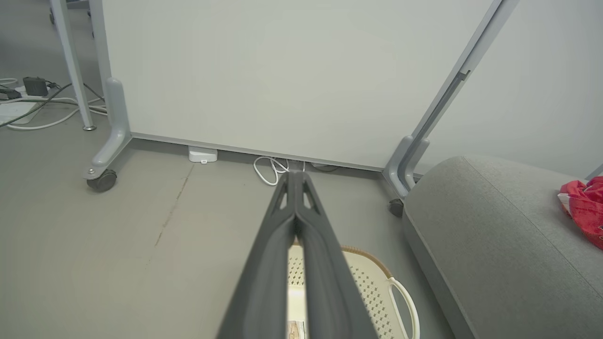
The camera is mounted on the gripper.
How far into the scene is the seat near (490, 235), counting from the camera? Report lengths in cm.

Close to 44.4 cm.

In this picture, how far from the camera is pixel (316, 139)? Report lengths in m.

Its depth is about 0.813 m.

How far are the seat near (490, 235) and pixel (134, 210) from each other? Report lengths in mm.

Straight line: 826 mm.

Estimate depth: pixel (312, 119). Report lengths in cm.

Looks like 76.1 cm.

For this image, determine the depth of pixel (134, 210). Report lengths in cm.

58.8 cm or so.

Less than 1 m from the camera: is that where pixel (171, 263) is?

yes

